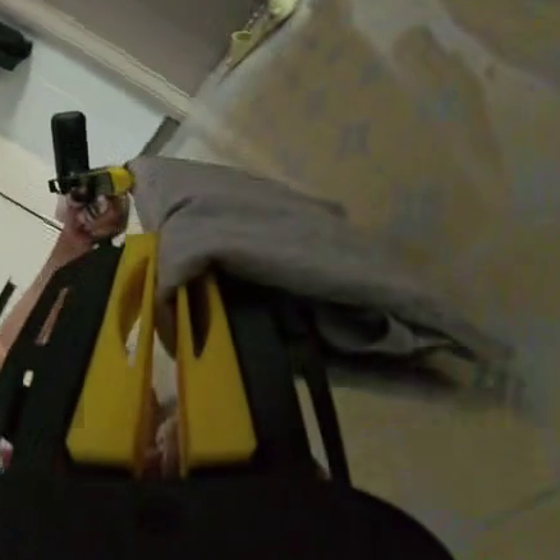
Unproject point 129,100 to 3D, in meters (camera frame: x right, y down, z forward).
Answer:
(-0.776, -0.976, 1.682)

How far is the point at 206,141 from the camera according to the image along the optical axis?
49.23 inches

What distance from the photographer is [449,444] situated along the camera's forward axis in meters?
0.27

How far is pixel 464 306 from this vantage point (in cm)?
31.5

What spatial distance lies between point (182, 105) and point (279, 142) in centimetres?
136.0

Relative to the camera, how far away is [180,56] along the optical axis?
182.1 centimetres

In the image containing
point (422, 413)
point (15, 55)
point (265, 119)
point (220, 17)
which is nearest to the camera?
point (422, 413)

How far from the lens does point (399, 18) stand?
0.57 m

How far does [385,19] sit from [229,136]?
59.6 cm

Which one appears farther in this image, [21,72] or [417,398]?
[21,72]

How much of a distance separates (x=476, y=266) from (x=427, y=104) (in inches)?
9.97

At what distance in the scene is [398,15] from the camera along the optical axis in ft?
1.89

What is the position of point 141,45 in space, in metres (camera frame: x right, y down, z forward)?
(-0.738, -1.369, 1.713)

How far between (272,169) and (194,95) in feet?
5.15

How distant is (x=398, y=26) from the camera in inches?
22.34

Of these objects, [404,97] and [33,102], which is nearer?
[404,97]

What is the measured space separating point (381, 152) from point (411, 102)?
0.292 feet

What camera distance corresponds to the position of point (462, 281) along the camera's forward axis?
326 mm

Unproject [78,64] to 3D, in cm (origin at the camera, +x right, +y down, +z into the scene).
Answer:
(-100.4, -113.8, 147.2)

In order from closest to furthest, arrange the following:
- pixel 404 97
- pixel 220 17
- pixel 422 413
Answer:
pixel 422 413, pixel 404 97, pixel 220 17

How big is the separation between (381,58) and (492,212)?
41.3 cm

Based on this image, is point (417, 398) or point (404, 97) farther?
point (404, 97)

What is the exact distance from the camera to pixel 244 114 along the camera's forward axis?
1.03m
